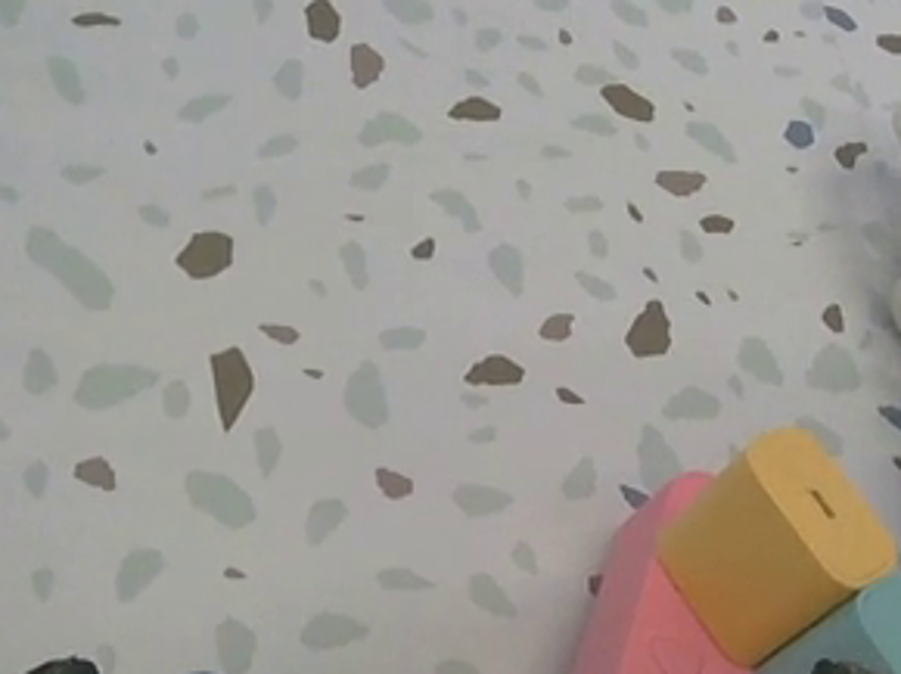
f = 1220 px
In a vertically flipped version of this photo, is the teal plug at column 890, row 632 on the left or right?
Answer:
Right.
As a diptych made by cutting this image in two, which panel omits the yellow plug at column 781, row 538, right or left?
Answer:
Left.
